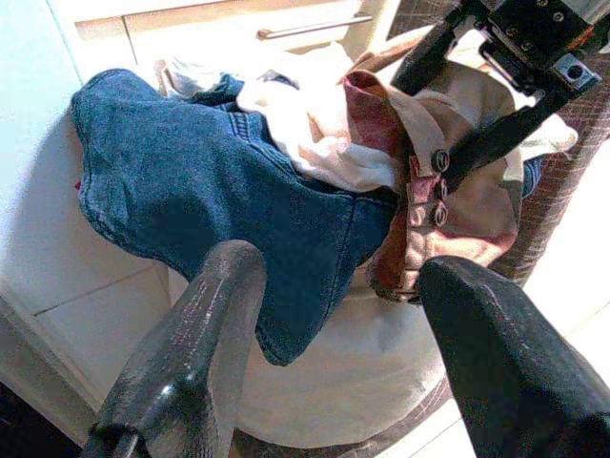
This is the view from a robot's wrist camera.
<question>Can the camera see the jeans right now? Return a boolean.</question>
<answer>True</answer>
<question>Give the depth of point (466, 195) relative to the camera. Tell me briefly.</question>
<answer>8.5in or so.</answer>
